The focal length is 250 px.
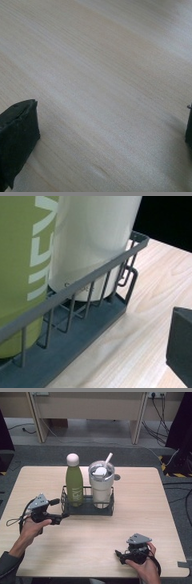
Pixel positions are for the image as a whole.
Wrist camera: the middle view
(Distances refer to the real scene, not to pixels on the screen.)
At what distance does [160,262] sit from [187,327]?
0.42m

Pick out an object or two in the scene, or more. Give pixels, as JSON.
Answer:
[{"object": "rack", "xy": [64, 337]}]

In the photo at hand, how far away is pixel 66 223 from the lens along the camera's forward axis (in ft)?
0.69

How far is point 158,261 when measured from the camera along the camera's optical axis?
1.617 ft

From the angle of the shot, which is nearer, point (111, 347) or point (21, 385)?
point (21, 385)

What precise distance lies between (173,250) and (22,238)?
1.554 feet

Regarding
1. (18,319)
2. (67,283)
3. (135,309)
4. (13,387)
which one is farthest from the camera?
(135,309)

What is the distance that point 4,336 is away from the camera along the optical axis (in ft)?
0.43

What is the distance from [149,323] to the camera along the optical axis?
329 millimetres

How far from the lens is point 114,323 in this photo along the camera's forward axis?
314mm

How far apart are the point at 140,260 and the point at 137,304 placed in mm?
145

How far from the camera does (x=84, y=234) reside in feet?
0.69

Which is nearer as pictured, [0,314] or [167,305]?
[0,314]

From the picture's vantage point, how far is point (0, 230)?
0.386 feet

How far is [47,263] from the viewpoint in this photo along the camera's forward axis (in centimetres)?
15.6

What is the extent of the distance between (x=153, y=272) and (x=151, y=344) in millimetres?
182

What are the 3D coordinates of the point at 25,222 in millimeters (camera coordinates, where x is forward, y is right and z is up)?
(122, -36, 35)

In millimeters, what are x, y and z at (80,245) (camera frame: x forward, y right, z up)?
(217, -15, 40)
